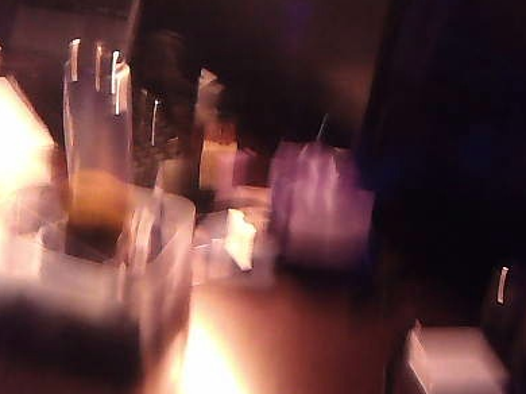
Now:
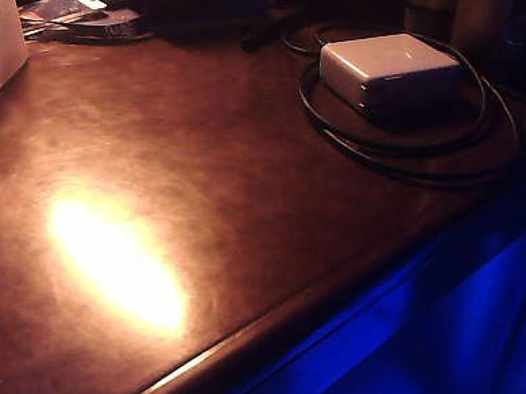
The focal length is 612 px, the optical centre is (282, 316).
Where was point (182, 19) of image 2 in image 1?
[311, 262]
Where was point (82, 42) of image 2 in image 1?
[233, 270]
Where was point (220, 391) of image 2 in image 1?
out of view
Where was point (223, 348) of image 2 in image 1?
out of view
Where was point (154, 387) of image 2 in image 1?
out of view
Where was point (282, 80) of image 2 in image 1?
[374, 350]
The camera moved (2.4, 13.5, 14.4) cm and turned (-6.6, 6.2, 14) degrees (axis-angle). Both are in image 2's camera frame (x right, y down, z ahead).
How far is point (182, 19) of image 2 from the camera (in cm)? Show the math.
Same point in image 1: (311, 262)
Lens distortion: small
With the camera's turn undone = (311, 262) rotated by (6.6, -6.2, -14) degrees = (222, 193)
Shift in y = 193 - 19 = 174 px
Pixels from centre = 193 - 316 = -123 px
Depth = (focal length * move down - pixels from centre * move ahead) / shift = (612 * 13.5 - (-123) * 14.4) / 174 = (8262 - (-1771.2)) / 174 = 10033.2 / 174 = 57.7 cm
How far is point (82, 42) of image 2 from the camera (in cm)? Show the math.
Same point in image 1: (233, 270)
Lens distortion: small
With the camera's turn undone = (233, 270) rotated by (6.6, -6.2, -14) degrees = (146, 219)
Shift in y = 219 - 42 = 177 px
Pixels from centre = 219 - 316 = -97 px
Depth = (focal length * move down - pixels from centre * move ahead) / shift = (612 * 13.5 - (-97) * 14.4) / 177 = (8262 - (-1396.8)) / 177 = 9658.8 / 177 = 54.6 cm
